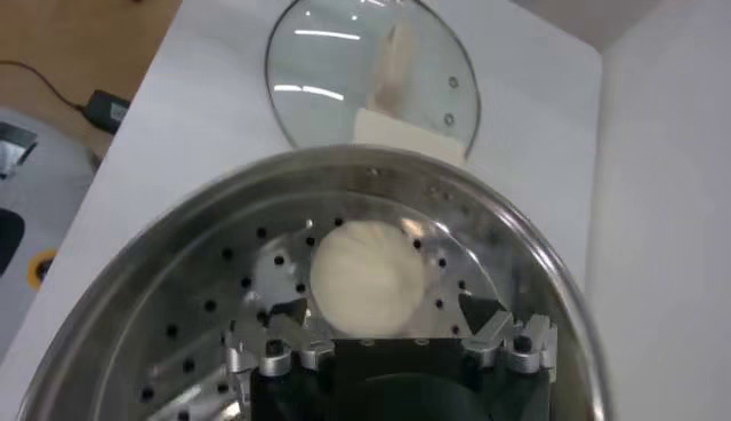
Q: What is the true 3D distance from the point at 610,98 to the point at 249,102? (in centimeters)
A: 54.5 centimetres
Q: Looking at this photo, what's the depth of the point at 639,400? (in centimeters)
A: 42.3 centimetres
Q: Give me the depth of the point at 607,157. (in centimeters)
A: 56.3 centimetres
